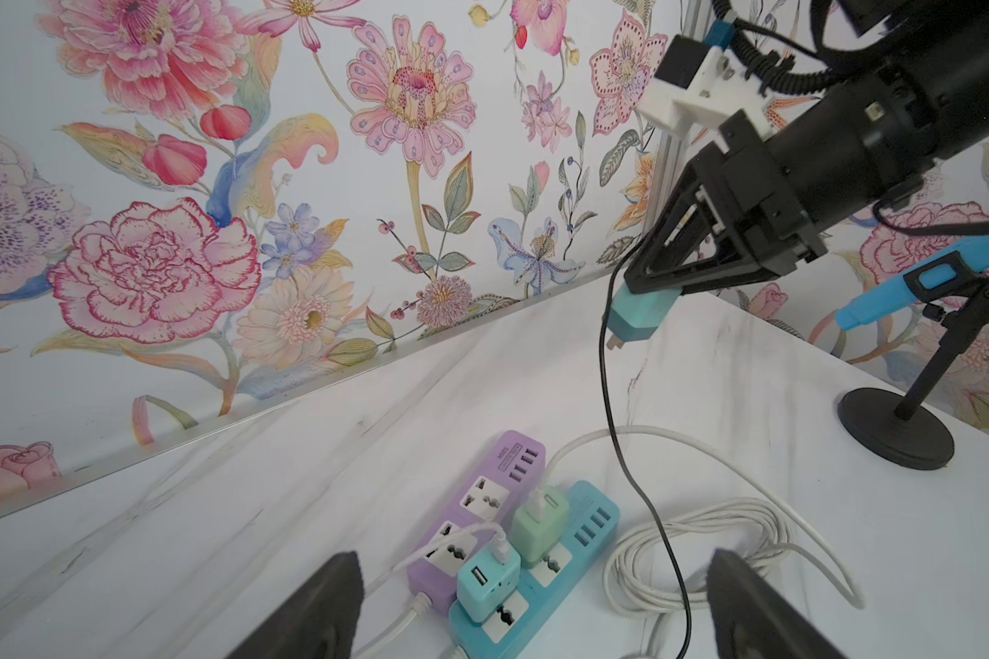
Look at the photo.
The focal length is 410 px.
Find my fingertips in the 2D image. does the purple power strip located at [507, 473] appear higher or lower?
higher
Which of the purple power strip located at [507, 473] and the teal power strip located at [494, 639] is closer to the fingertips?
teal power strip
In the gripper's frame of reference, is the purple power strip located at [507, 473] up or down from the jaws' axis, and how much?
down 18.7 cm
